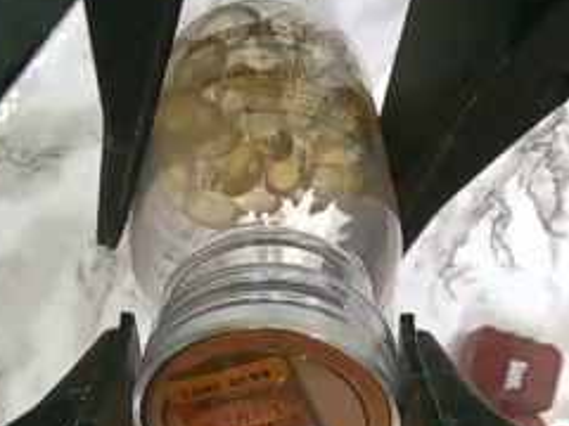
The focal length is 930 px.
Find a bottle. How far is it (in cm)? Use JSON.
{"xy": [266, 228], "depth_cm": 14.9}
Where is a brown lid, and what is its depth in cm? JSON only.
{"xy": [266, 420], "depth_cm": 13.5}
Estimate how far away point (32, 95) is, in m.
0.371
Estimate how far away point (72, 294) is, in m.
0.366
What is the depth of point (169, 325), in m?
0.133
